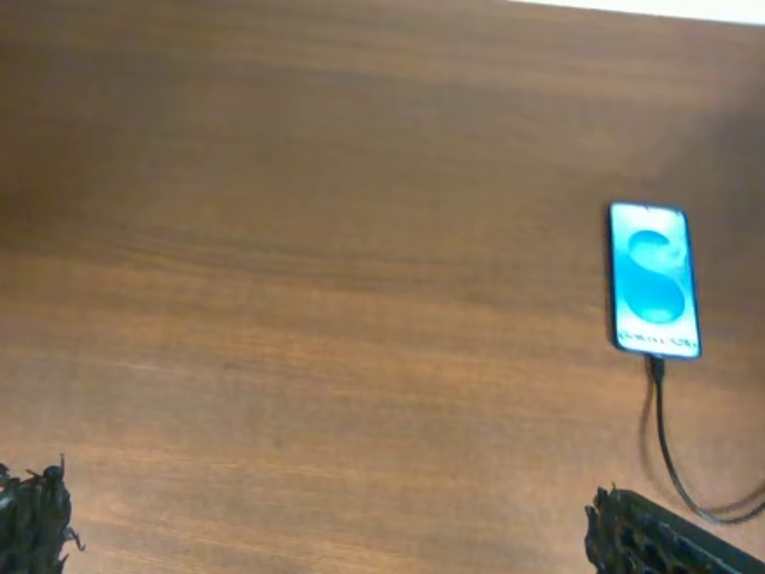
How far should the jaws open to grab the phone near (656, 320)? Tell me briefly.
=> It measures about 8.0 centimeters.
